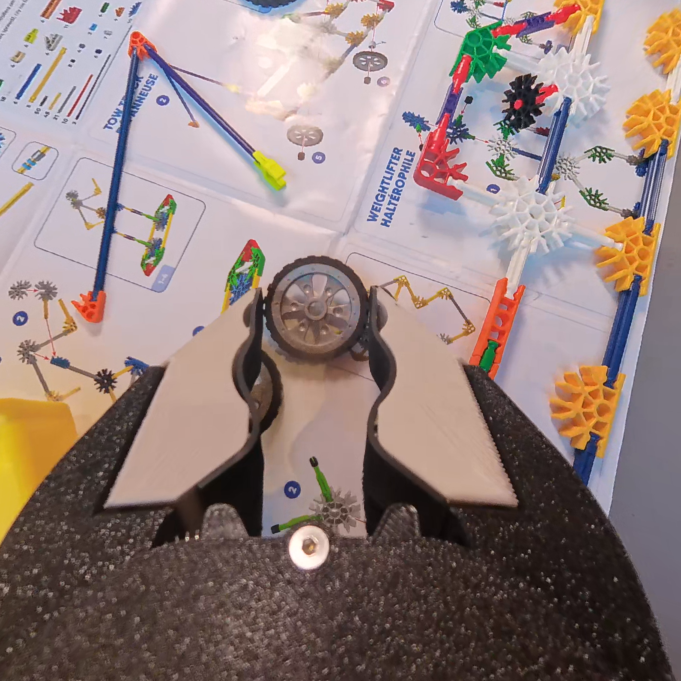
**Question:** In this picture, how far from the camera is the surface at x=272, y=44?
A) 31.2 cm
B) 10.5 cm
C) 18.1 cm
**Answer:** C

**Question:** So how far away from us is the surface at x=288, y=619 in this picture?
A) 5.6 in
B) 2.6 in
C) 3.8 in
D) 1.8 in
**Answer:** D

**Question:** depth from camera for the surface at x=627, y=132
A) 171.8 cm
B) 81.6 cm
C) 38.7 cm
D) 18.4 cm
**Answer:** D

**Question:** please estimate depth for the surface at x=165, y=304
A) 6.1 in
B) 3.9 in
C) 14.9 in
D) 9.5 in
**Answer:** A

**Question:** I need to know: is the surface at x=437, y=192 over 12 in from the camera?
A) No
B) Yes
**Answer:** A

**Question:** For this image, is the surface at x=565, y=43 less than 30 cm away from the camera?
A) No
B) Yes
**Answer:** B

